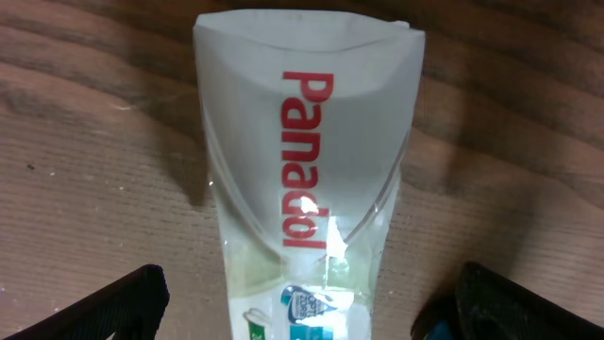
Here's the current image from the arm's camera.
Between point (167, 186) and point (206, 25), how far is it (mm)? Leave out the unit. 66
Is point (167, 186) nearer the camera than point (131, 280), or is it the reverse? point (131, 280)
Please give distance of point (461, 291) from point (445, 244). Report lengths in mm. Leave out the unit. 33
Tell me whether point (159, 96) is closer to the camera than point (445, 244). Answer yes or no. Yes.
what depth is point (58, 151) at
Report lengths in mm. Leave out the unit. 105
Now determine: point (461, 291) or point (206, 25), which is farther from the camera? point (461, 291)
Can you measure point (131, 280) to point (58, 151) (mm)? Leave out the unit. 59
